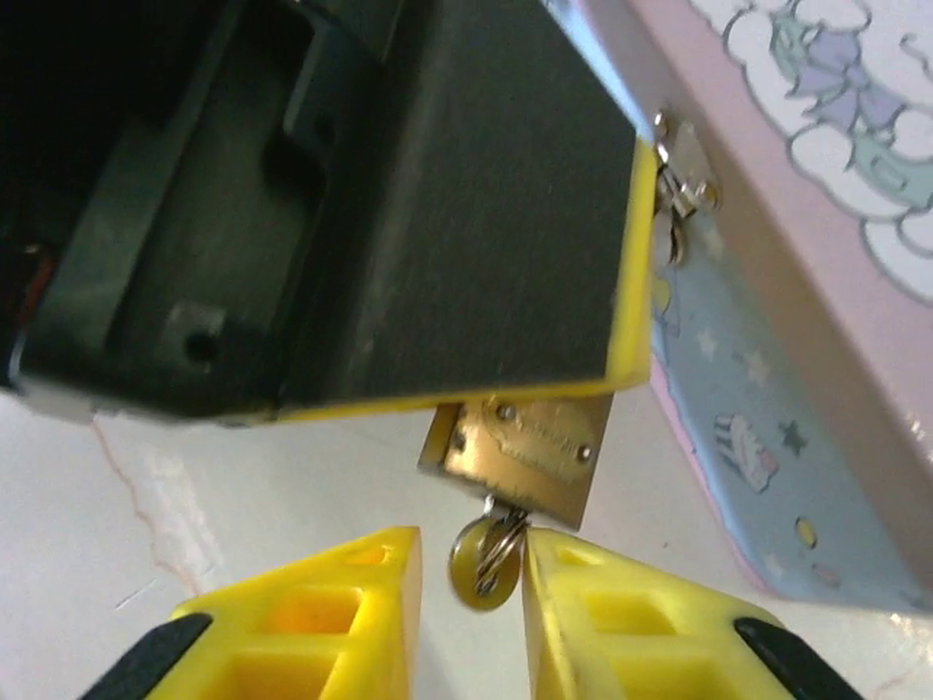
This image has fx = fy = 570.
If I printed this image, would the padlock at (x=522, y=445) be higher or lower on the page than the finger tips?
Higher.

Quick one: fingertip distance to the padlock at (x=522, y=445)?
Around 22 millimetres.

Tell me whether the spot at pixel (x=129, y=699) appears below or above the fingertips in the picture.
Below.

